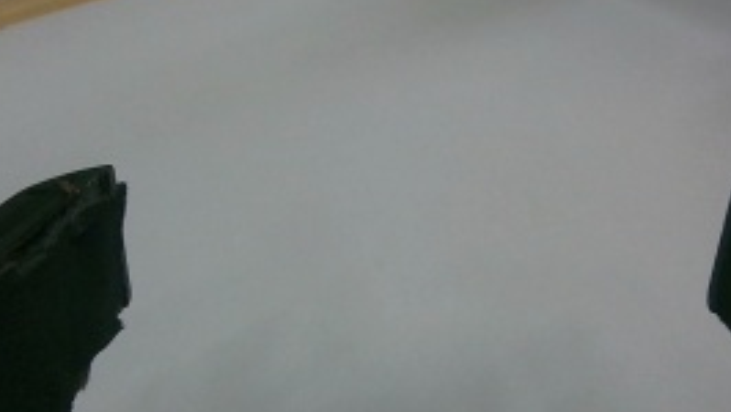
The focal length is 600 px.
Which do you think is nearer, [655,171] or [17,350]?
[17,350]

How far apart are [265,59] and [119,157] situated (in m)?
0.099

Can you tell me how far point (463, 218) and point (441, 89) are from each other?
9.0cm

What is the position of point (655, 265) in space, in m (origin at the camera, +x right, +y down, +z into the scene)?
(0.109, 0.022, 0.225)

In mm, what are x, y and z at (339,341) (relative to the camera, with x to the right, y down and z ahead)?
(-9, 46, 205)

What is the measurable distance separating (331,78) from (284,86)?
0.99 inches

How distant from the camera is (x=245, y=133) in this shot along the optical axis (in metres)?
0.282

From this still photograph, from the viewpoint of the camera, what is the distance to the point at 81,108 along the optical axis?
298 millimetres

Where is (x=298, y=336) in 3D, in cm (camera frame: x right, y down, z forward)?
(-2.3, 4.4, 20.7)

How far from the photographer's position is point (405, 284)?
0.725 feet

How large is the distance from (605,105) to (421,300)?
0.151m

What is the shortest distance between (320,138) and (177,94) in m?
0.084

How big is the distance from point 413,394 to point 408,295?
3.7cm

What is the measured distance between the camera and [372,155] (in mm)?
270

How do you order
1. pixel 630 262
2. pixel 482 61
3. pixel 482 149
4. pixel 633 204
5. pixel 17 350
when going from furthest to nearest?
pixel 482 61, pixel 482 149, pixel 633 204, pixel 630 262, pixel 17 350

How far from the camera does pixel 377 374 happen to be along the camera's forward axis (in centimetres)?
19.6

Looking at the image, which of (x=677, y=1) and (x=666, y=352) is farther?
(x=677, y=1)

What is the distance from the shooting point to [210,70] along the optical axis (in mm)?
320

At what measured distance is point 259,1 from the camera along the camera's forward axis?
1.232 feet

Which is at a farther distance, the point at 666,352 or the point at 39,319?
the point at 666,352

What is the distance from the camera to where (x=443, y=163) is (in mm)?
265

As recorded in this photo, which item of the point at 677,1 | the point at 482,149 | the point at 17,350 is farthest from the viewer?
the point at 677,1

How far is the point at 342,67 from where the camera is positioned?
32.0 cm
